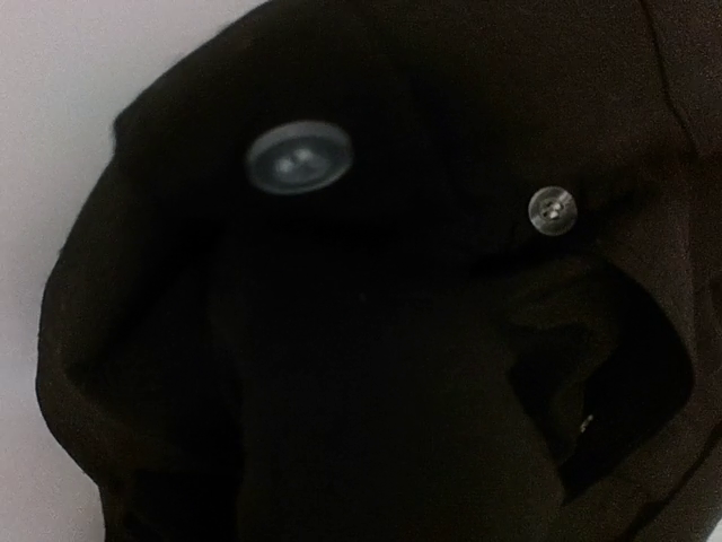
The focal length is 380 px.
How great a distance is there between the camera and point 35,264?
7.9cm

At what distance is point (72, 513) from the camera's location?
117 mm
